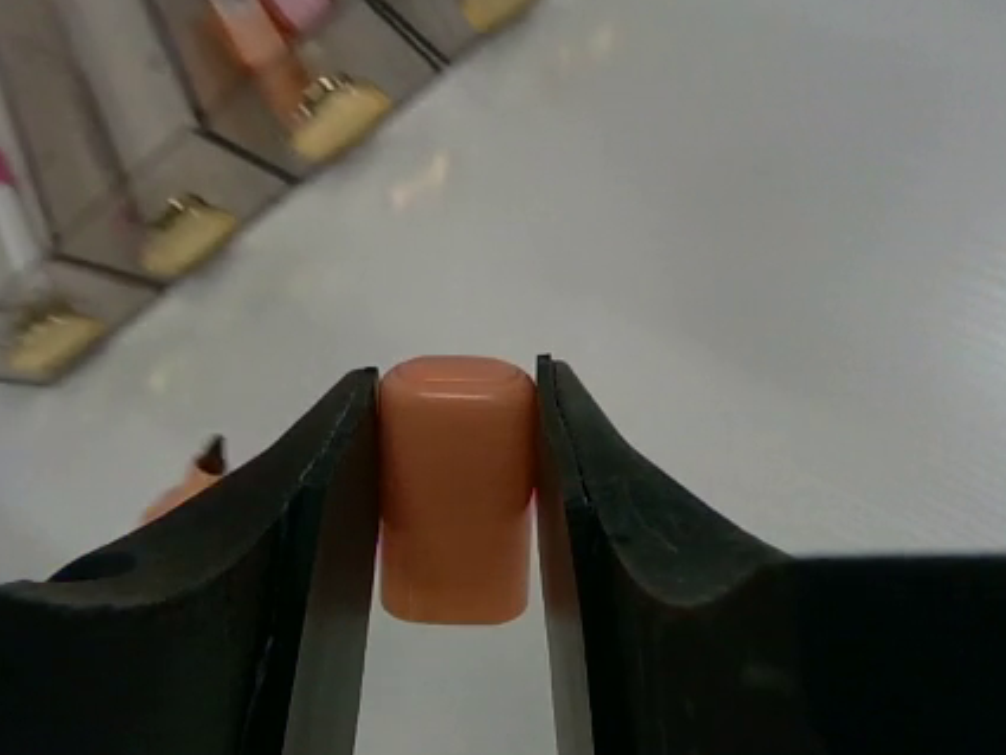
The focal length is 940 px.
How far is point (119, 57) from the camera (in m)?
0.460
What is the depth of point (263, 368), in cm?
38.2
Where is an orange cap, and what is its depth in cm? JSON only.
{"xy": [453, 413], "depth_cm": 13.5}
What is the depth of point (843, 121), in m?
0.311
